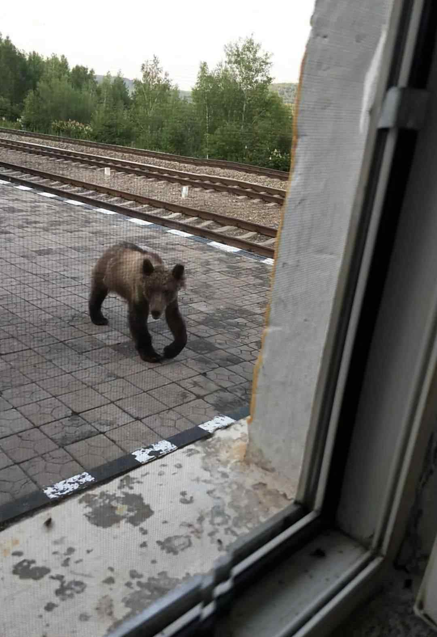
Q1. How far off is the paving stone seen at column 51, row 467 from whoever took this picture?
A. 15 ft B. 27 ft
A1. A

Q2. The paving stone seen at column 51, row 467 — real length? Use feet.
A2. 1 ft

